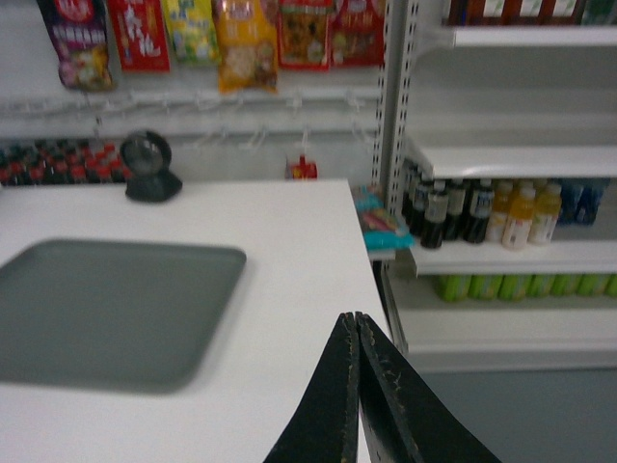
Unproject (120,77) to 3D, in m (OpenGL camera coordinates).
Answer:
(-0.560, 0.461, -1.104)

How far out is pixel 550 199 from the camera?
43.01 inches

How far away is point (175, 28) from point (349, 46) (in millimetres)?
467

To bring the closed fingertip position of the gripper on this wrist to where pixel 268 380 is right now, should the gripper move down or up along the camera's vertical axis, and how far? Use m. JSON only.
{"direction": "down", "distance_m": 0.121}

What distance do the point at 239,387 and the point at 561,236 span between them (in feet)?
3.891

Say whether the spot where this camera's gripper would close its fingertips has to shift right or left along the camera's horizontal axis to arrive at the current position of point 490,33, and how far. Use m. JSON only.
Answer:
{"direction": "right", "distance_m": 0.349}

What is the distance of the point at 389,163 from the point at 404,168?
2.03 inches

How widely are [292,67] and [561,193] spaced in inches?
35.92

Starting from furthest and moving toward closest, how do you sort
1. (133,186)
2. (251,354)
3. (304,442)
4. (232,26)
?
1. (232,26)
2. (133,186)
3. (251,354)
4. (304,442)

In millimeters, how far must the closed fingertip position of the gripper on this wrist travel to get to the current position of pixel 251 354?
344

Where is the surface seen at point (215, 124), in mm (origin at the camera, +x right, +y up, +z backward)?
(-308, 350, -1192)

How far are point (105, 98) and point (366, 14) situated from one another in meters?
0.779

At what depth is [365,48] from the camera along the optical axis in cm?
106.1

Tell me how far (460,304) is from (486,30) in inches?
33.18

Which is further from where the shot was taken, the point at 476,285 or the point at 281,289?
the point at 476,285

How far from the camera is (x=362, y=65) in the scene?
1.088 metres

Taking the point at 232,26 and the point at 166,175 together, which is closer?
the point at 166,175

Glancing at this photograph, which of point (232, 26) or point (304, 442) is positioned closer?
point (304, 442)

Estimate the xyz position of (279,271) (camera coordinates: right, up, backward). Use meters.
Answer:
(-0.052, -0.047, -0.551)

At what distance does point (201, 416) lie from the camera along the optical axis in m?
0.357

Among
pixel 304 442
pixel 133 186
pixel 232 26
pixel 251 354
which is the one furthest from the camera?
pixel 232 26

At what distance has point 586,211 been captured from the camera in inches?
48.85

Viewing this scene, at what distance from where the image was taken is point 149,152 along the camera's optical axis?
0.714 metres

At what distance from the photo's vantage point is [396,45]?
1.117 meters

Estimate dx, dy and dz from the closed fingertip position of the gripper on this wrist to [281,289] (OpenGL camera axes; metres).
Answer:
(-0.054, -0.046, -0.414)

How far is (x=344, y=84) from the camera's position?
3.762 feet

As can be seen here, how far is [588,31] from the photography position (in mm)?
801
